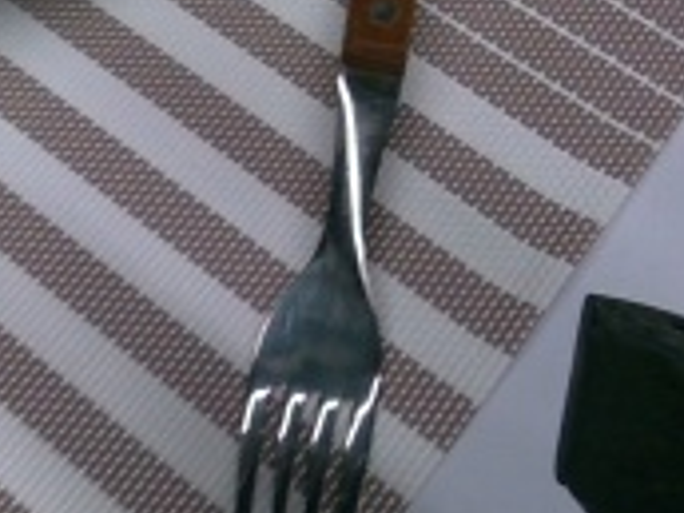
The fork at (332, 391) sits 16.8cm from the camera.
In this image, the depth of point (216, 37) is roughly 19.1cm.
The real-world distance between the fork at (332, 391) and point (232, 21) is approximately 8.5cm.
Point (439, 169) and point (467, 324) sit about 3.4cm from each other.
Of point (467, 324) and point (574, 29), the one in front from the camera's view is point (467, 324).
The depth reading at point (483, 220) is 18.8cm.
